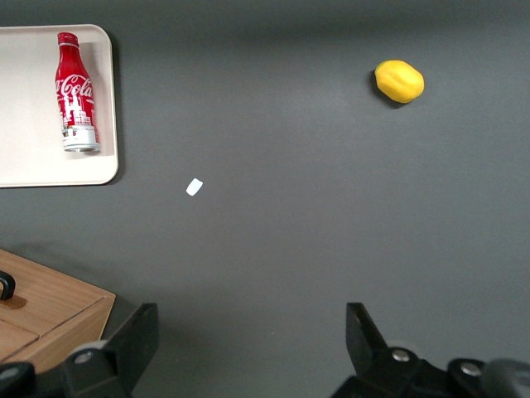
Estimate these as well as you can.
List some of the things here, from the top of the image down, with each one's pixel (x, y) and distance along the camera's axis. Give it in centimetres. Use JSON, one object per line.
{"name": "yellow lemon", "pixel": [401, 82], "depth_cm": 49.4}
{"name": "red coca-cola bottle", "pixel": [75, 102], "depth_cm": 50.6}
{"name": "white tray", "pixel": [31, 153], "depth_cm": 55.4}
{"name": "small white paper piece", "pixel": [195, 185], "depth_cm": 55.1}
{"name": "wooden box", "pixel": [50, 313], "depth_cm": 43.5}

